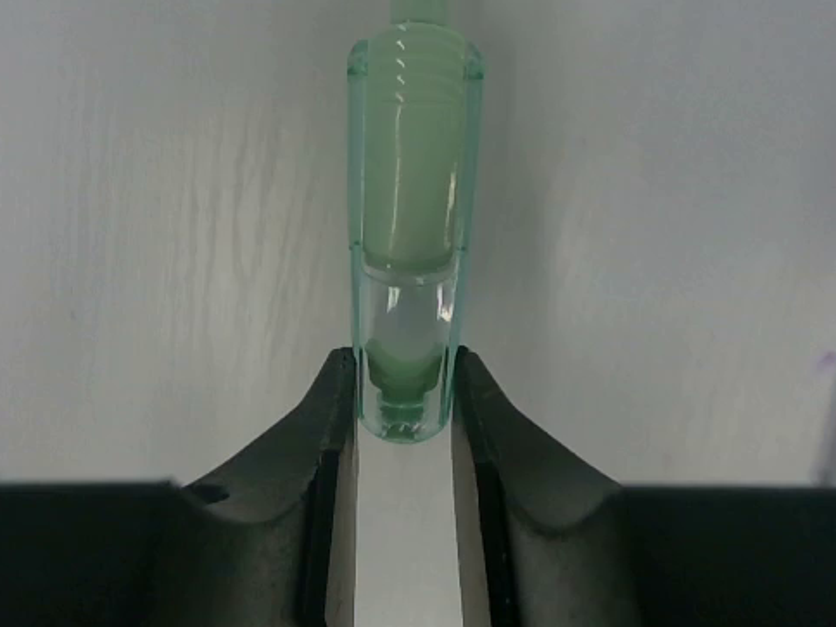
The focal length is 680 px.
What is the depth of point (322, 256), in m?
0.16
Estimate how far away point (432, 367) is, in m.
0.14
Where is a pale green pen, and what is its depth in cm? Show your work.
Pixel: (415, 75)
Edge pixels: (349, 150), (475, 150)
Span in pixels = 475 - 349 = 126 px
Physical span ≈ 2.5 cm
Depth = focal length · physical span / span in pixels = 680 · 2.5 / 126 = 13.5 cm
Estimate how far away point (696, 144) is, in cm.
14.8
